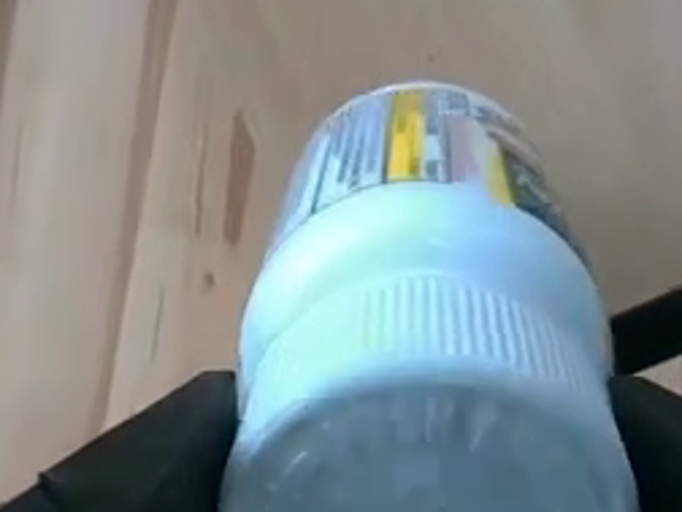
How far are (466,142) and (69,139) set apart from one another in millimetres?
280

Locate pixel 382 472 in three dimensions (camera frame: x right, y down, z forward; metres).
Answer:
(0.004, 0.020, 0.082)

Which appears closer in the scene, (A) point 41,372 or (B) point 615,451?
(B) point 615,451

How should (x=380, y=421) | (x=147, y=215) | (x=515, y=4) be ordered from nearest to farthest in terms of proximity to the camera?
(x=380, y=421), (x=515, y=4), (x=147, y=215)

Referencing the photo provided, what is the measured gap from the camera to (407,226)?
0.10 meters

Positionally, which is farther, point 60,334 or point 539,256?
point 60,334

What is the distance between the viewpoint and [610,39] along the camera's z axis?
32.1cm

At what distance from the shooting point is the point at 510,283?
0.10 meters

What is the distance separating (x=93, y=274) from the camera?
0.37 meters

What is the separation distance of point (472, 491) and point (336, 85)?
0.28 m

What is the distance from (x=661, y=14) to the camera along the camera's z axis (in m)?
0.32

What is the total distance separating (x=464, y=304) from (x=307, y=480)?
23 mm

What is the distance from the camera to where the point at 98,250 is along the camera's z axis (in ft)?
1.20

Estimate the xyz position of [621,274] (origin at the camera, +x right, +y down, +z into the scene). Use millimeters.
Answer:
(104, 7, 323)

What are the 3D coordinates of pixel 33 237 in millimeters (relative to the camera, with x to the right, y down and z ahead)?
(-129, -8, 372)

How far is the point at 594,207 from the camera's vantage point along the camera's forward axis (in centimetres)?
32.4

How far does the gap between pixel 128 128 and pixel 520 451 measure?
1.010 feet

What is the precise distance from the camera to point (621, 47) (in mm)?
320

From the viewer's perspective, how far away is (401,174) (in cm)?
11.1

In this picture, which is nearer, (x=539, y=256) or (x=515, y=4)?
(x=539, y=256)

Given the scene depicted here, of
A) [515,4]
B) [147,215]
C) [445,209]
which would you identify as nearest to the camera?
[445,209]

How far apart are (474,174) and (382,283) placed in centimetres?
2.6
